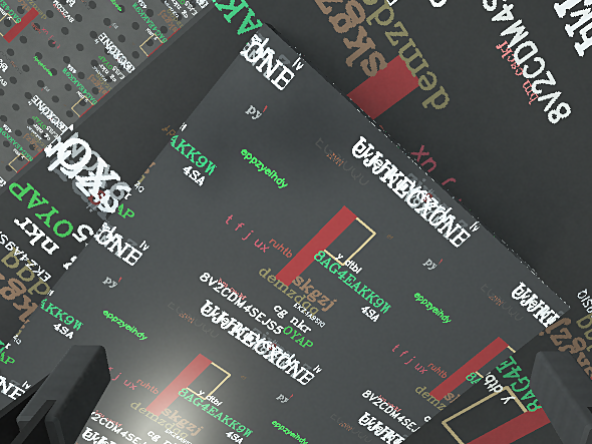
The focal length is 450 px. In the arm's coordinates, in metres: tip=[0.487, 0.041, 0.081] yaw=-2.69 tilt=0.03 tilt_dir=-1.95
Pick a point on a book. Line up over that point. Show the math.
Book: pixel (277, 282)
Spot straight below the gripper: (314, 241)
Offset right in the image: about -0.011 m
Offset up in the image: about -0.014 m
Image right, in the arm's axes = (cos(yaw), sin(yaw)) = (cos(-2.69), sin(-2.69)) = (-0.900, -0.436)
Image up, in the arm's axes = (-sin(yaw), cos(yaw)) = (0.436, -0.900)
Move = offset right * image right + offset up * image up = -0.011 * (-0.900, -0.436) + (-0.014) * (0.436, -0.900) = (0.004, 0.017) m
Target = tip + move = (0.487, 0.041) + (0.004, 0.017) = (0.491, 0.058) m
Length of the move = sqrt(0.004^2 + 0.017^2) = 0.017 m
Already lined up (within 0.02 m)? 0.017 < 0.02, so yes
